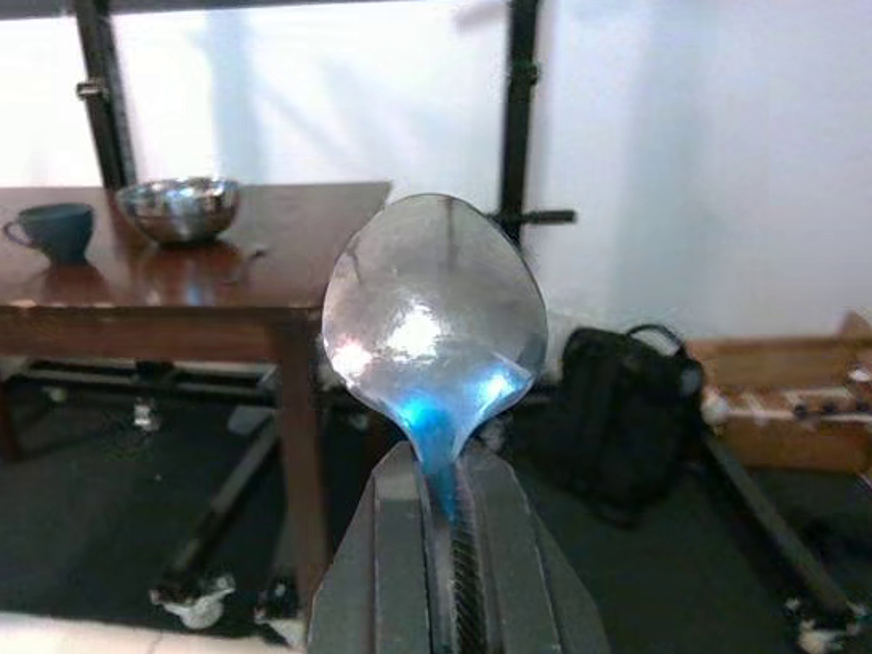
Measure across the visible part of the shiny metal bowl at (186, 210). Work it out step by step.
True size ≈ 14.2 cm
Endpoints: (125, 215), (237, 206)
Apparent size = sqrt((237 - 125)^2 + (215 - 206)^2) = 112 px
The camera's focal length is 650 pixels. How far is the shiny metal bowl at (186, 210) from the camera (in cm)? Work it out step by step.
Depth = focal length * true size / apparent size = 650 * 14.2 / 112 = 82.4 cm
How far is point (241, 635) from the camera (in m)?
1.067
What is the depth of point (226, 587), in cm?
107.0
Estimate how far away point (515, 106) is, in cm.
121.0
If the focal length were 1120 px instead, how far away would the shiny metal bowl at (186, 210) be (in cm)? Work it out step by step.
Depth = focal length * true size / apparent size = 1120 * 14.2 / 112 = 142.0 cm
